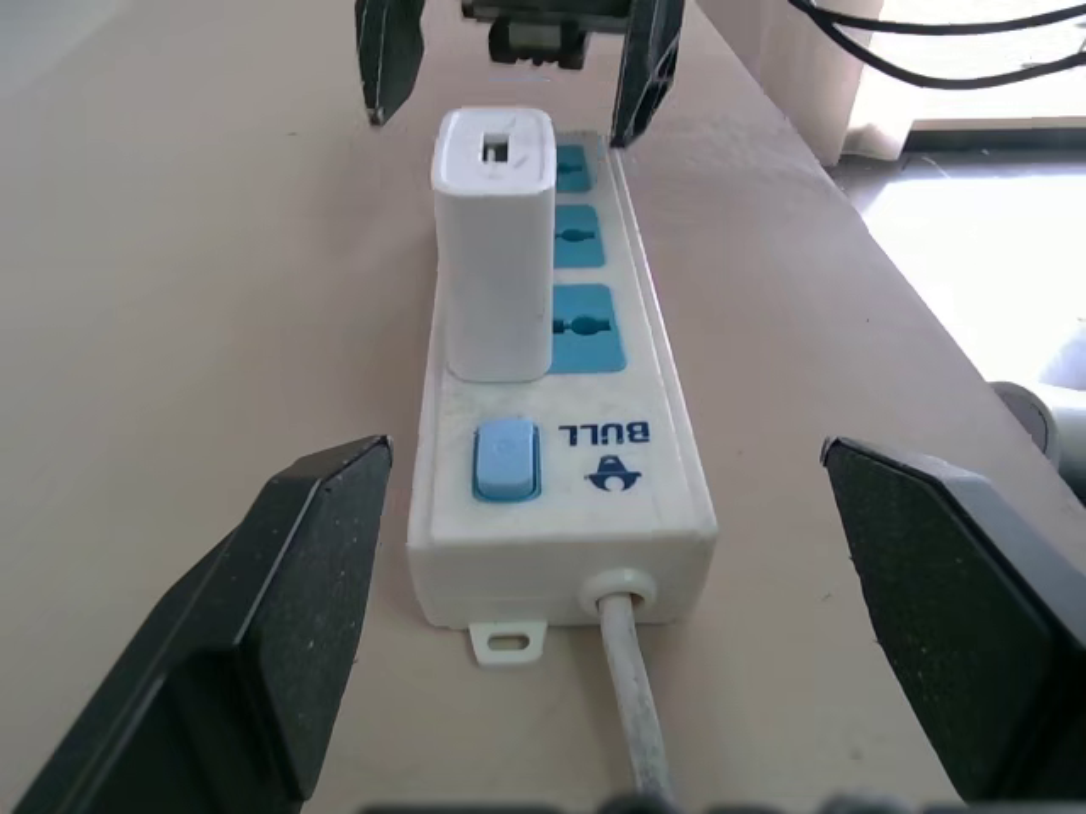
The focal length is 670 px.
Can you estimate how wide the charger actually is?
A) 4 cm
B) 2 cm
B
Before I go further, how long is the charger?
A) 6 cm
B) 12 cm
A
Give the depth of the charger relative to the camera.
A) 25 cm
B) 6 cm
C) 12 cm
C
